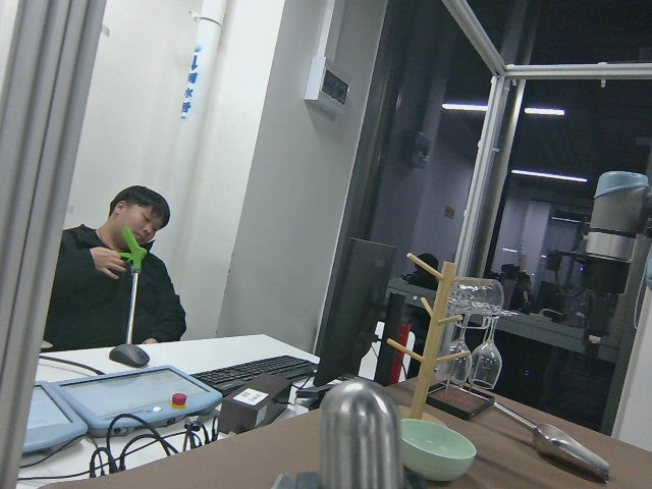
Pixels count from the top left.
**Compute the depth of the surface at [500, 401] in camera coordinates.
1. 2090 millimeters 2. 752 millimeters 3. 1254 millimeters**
3. 1254 millimeters

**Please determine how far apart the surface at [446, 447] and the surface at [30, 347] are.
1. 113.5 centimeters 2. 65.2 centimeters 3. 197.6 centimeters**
2. 65.2 centimeters

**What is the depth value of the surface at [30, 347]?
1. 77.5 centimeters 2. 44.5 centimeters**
2. 44.5 centimeters

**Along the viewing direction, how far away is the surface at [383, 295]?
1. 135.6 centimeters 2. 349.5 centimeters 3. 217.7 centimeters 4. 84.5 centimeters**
1. 135.6 centimeters

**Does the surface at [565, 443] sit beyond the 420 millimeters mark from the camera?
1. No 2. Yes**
2. Yes

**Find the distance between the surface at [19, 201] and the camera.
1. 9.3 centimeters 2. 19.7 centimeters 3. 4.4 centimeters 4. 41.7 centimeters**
4. 41.7 centimeters

